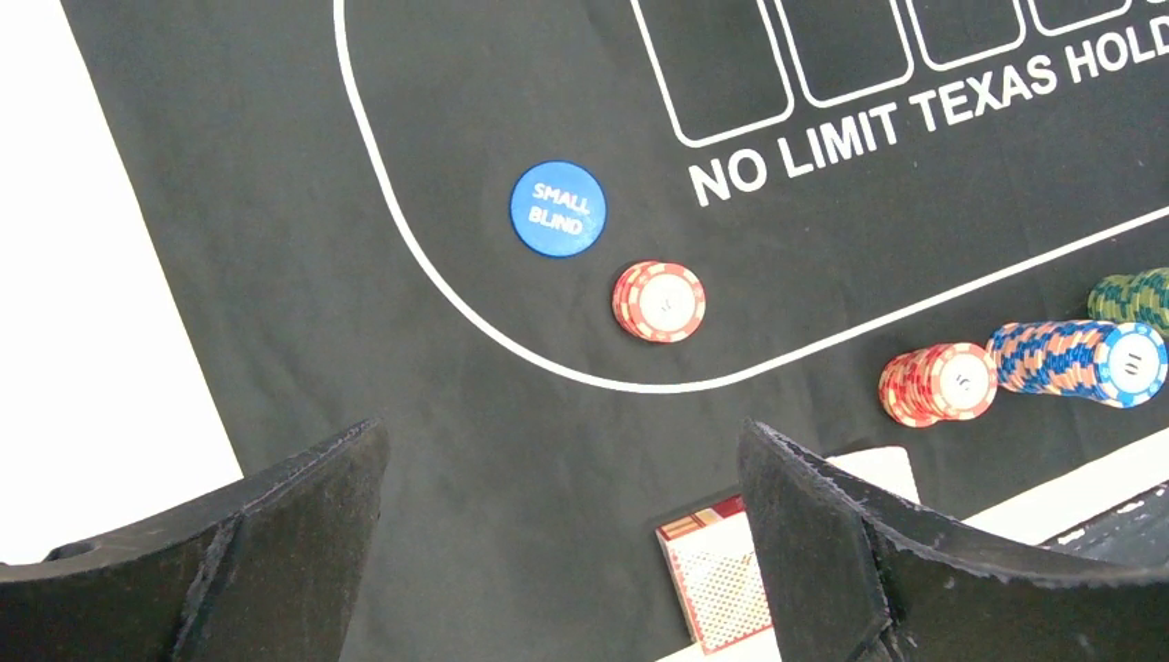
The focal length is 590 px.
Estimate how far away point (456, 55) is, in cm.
29.6
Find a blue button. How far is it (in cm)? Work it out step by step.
Position in the image: (556, 207)
Opposite edges: (510, 210), (607, 210)
Size in the image = 607 − 510 = 97 px
Real size ≈ 4.9 cm
Distance from the camera = focal length × real size ÷ size in the image = 590 × 4.9 ÷ 97 = 29.8 cm
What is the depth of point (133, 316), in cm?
27.4
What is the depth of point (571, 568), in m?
0.309
